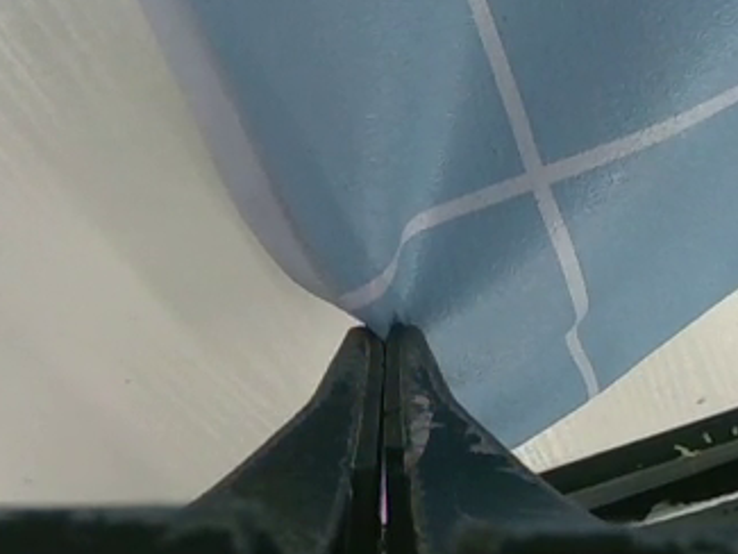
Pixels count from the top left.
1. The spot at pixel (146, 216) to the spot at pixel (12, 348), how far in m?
The distance is about 0.059 meters.
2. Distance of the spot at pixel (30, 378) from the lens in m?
0.248 meters from the camera.
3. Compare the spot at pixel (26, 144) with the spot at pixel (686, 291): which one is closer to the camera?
It looks like the spot at pixel (26, 144) is nearer.
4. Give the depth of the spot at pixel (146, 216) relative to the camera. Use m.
Close to 0.214 meters.
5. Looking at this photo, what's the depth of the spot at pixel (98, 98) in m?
That's 0.192 meters.
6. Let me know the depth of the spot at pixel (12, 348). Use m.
Estimated at 0.240 meters.
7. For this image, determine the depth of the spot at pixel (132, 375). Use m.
Estimated at 0.249 meters.
